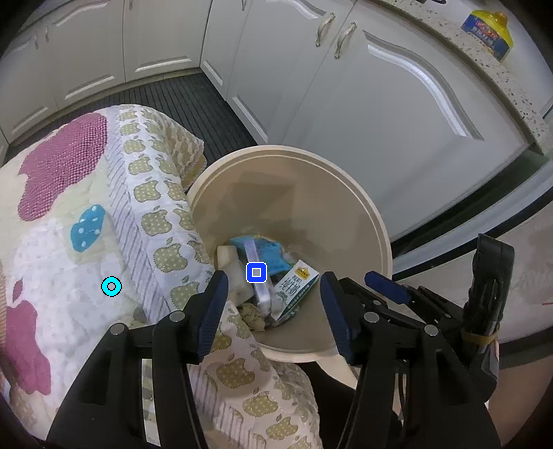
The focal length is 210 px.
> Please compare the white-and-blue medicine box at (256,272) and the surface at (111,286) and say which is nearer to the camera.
the surface at (111,286)
